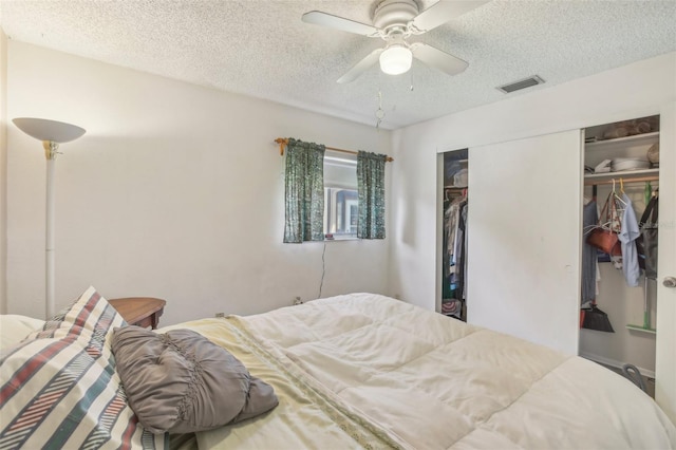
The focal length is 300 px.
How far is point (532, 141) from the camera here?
103 inches

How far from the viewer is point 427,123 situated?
11.3ft

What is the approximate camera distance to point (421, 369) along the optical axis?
1.25m

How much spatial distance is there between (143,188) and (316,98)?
1.68 metres

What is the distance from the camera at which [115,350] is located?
3.34 feet

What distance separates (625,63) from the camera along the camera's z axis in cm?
212

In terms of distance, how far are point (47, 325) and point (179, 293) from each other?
1.52m

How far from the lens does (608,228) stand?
250 centimetres

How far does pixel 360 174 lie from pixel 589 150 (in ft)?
7.11

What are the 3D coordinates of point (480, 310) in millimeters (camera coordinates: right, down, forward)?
(1416, 847, 2984)

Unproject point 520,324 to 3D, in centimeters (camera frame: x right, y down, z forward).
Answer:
(164, 90, 269)

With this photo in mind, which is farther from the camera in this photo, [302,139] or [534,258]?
[302,139]

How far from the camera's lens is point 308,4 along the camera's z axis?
1563 mm

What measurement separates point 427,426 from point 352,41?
202 cm

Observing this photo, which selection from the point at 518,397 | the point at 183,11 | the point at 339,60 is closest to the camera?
the point at 518,397

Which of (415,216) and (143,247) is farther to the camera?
(415,216)

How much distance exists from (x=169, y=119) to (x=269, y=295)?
1767mm

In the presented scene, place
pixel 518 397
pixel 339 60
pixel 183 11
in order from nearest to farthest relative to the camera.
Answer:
1. pixel 518 397
2. pixel 183 11
3. pixel 339 60

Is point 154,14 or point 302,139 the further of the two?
point 302,139

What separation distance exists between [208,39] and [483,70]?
194cm

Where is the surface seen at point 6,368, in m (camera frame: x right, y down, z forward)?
(-0.67, 0.29, 0.60)

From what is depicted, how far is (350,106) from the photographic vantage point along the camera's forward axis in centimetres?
302

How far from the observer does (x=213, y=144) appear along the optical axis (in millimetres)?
2629
